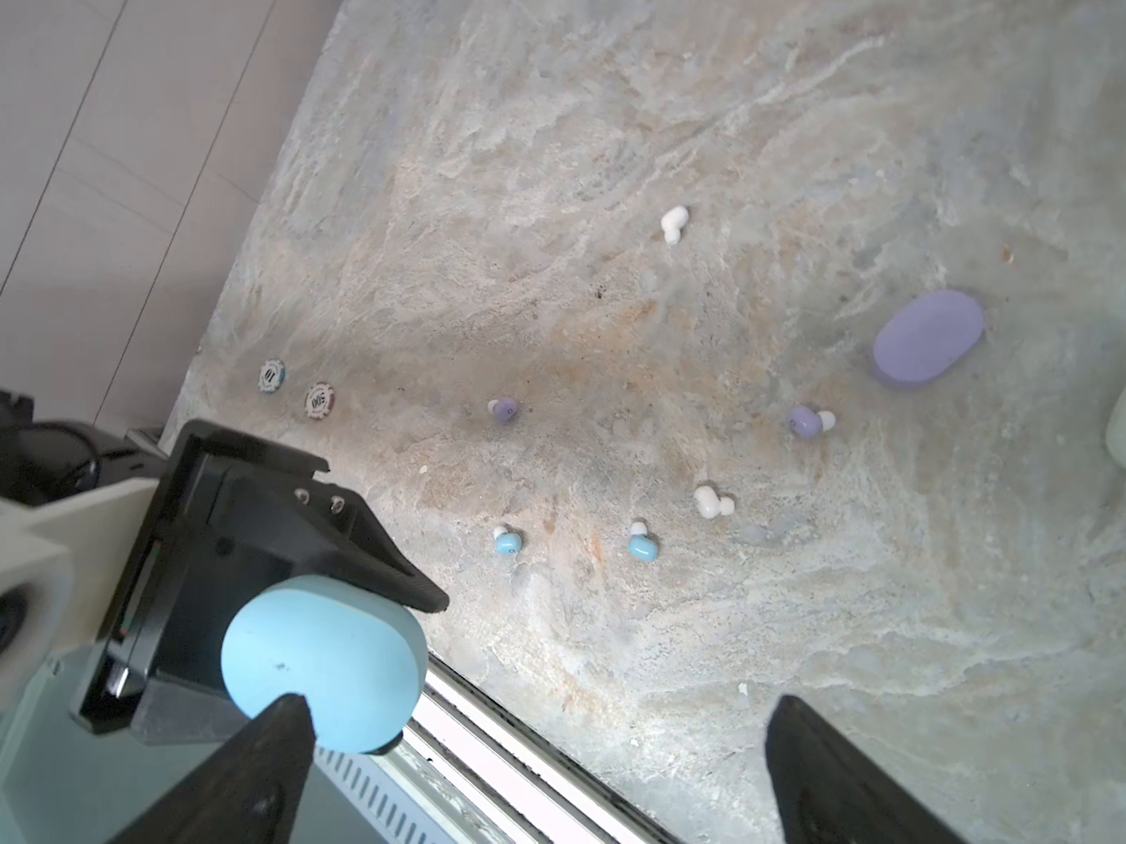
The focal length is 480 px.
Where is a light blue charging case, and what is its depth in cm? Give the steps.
Position in the image: (322, 640)
Opposite edges: (232, 622), (418, 699)
Size in pixels = sqrt((418 - 232)**2 + (699 - 622)**2) = 201 px
Actual size ~ 5.9 cm
Distance from the camera = focal length * actual size / size in pixels = 480 * 5.9 / 201 = 14.1 cm
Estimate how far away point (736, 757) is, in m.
0.309
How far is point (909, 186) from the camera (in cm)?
32.8
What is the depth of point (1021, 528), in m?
0.273
